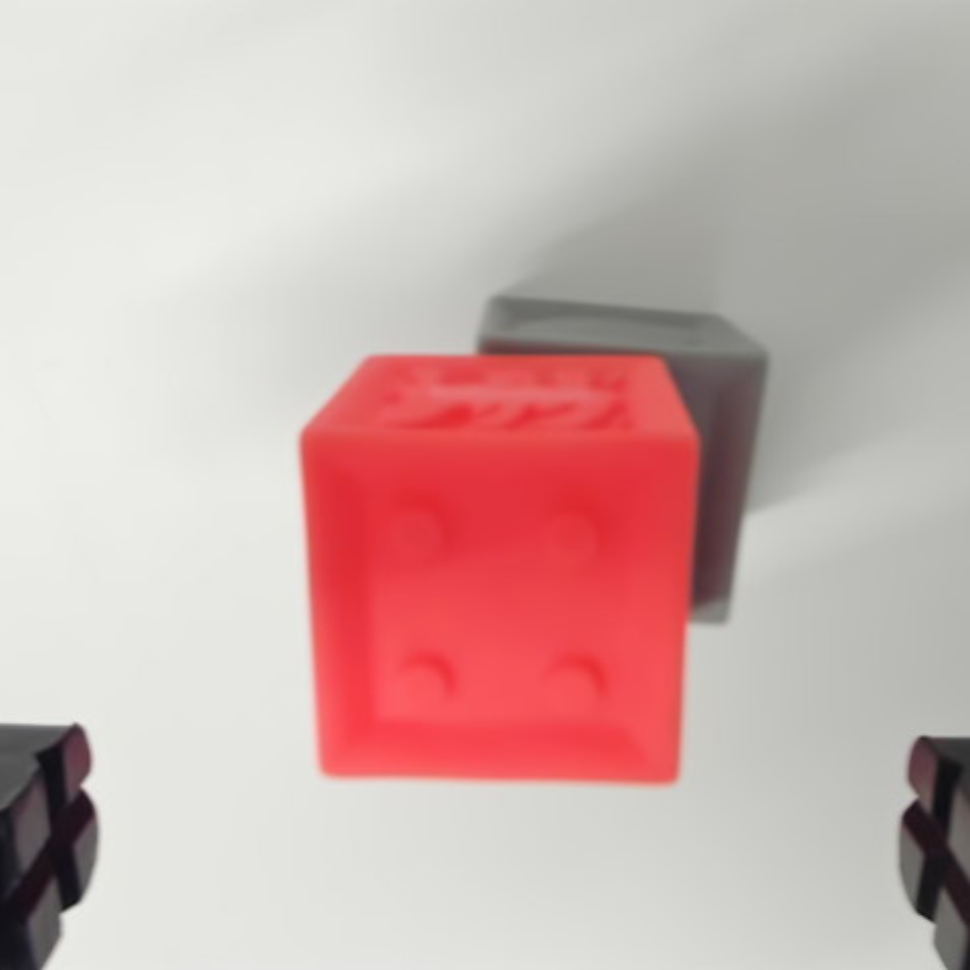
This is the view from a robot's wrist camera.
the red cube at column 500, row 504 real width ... 5.2 centimeters
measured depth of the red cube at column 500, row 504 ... 13.8 centimeters
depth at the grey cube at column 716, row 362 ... 18.4 centimeters
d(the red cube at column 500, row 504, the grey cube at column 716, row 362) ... 6.4 centimeters
